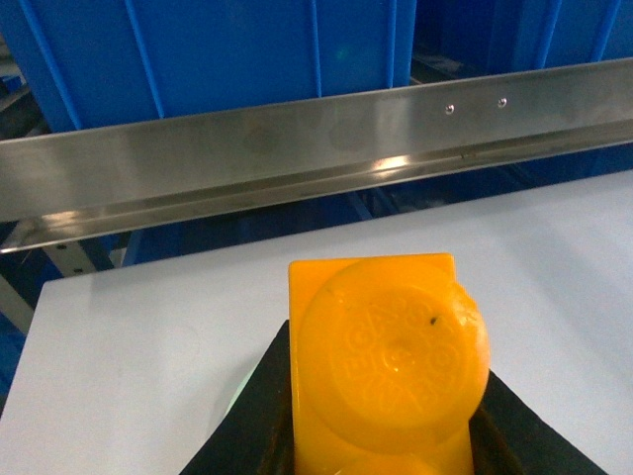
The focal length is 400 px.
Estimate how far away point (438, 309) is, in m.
0.064
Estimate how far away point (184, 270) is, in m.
0.451
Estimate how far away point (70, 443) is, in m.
0.322
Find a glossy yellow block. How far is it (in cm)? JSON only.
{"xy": [387, 361], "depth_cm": 6.2}
